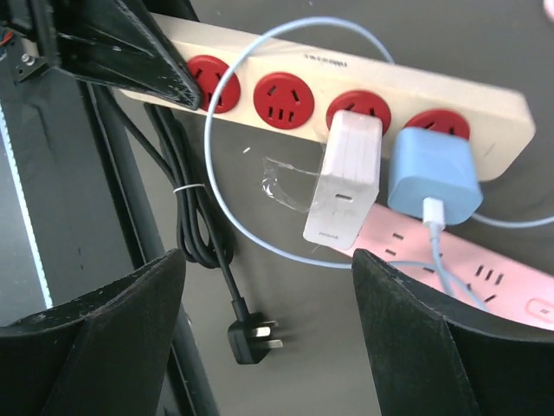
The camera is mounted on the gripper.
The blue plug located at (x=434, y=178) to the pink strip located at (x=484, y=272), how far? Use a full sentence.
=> The 3D distance between the blue plug located at (x=434, y=178) and the pink strip located at (x=484, y=272) comes to 10.8 cm.
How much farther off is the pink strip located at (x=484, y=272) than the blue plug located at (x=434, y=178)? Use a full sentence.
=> The depth of the pink strip located at (x=484, y=272) exceeds that of the blue plug located at (x=434, y=178) by 6.5 cm.
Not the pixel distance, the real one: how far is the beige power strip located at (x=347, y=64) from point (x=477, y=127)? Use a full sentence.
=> Measured point to point, the beige power strip located at (x=347, y=64) and point (x=477, y=127) are 7.8 cm apart.
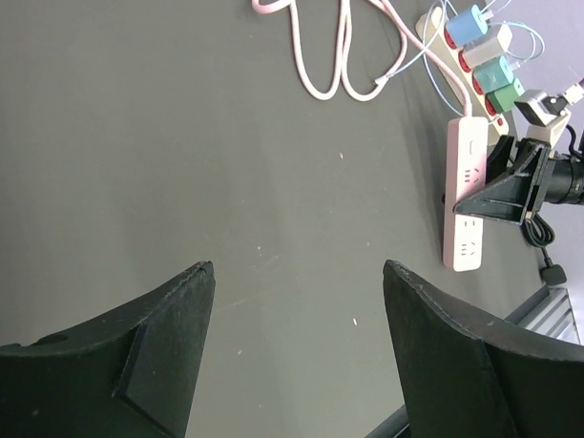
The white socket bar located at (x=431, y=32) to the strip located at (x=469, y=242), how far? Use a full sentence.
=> The 3D distance between the white socket bar located at (x=431, y=32) and the strip located at (x=469, y=242) comes to 31.8 cm.
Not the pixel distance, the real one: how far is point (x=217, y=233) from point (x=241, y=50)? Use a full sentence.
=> Measured point to point, point (x=217, y=233) and point (x=241, y=50) are 18.3 cm apart.
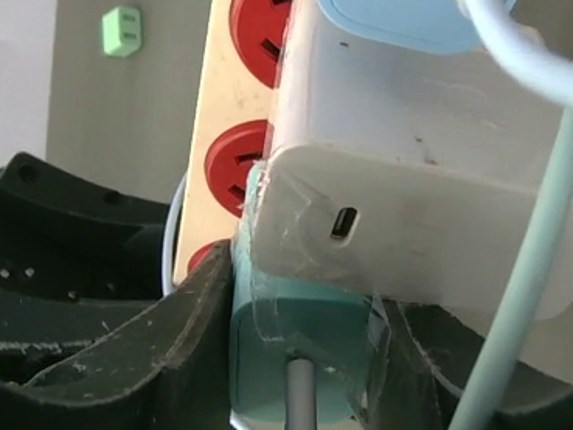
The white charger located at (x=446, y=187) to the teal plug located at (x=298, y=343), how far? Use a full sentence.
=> The 3D distance between the white charger located at (x=446, y=187) and the teal plug located at (x=298, y=343) comes to 4.4 cm.
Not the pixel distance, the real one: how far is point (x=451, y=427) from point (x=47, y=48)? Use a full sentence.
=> Measured point to point, point (x=451, y=427) and point (x=47, y=48) are 93.8 cm apart.
